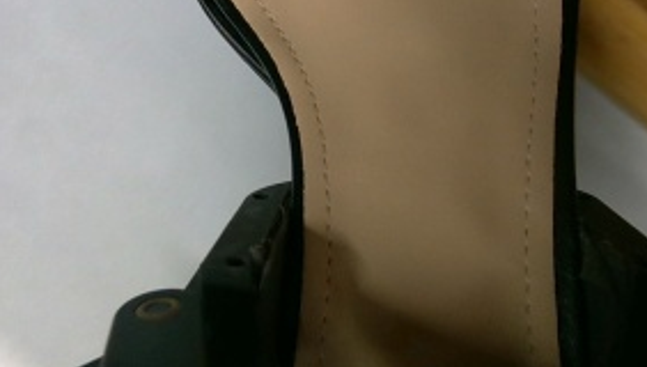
Distance, the insole at pixel (425, 143) to the point at (313, 136) in cm?

1.9 centimeters.

Say the depth of the insole at pixel (425, 143). I need it in cm.

8.1 centimeters.

Give me the depth of the point at (313, 136). I need it in cm.

8.3 centimeters.

Measure the straight-line distance from the point at (558, 19) to the point at (102, 214). I need it in cm.

13.3 centimeters.

How far does the camera sit from the point at (102, 214) in cm?

15.4 centimeters.

Where along the depth axis is the point at (166, 40), counting from the camera in cm?

14.7 centimeters.

